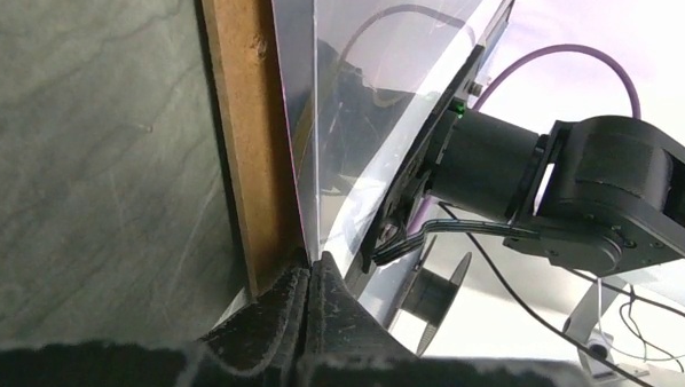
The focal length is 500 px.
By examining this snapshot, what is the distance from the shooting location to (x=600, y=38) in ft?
1.71

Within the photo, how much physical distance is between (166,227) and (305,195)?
5.4 cm

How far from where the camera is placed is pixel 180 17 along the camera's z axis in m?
0.07

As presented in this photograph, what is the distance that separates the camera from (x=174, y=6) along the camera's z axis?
0.07 m

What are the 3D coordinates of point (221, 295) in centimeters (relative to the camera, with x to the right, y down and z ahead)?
(-3.2, 2.7, 13.0)

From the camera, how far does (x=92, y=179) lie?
71 millimetres

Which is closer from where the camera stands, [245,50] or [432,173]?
[245,50]

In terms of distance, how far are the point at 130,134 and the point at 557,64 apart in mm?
570

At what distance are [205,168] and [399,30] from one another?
0.355 feet

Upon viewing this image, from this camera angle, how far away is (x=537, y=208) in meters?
0.29

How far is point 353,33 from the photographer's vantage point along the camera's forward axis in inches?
5.46

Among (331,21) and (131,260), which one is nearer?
(131,260)

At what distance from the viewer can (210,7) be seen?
78 millimetres

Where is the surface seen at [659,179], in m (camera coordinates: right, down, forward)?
(0.172, -0.008, 0.270)

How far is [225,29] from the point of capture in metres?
0.08

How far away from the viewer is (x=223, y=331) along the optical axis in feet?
0.28

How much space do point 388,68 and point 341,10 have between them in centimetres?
6.3

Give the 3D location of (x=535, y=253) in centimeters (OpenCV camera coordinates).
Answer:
(11.6, 3.6, 29.7)

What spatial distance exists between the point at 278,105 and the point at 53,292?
59 mm

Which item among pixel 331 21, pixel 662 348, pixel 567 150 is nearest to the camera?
pixel 331 21

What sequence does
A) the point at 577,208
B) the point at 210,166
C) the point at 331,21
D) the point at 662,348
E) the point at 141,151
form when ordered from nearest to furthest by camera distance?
the point at 141,151 → the point at 210,166 → the point at 331,21 → the point at 577,208 → the point at 662,348

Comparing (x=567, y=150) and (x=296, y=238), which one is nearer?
(x=296, y=238)

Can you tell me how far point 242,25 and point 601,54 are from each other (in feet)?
1.53
